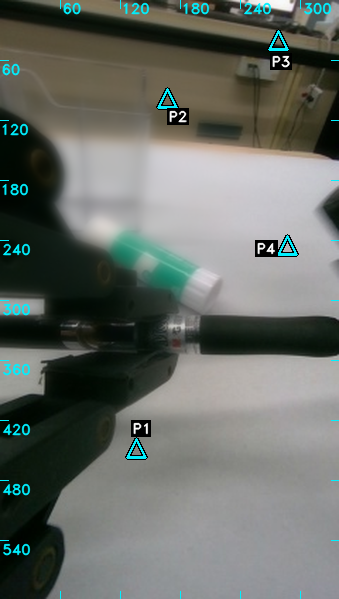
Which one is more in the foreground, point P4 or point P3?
point P4
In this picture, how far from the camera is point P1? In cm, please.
13.0
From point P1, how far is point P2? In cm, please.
148.9
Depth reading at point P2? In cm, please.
129.8
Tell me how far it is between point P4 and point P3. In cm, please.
112.7
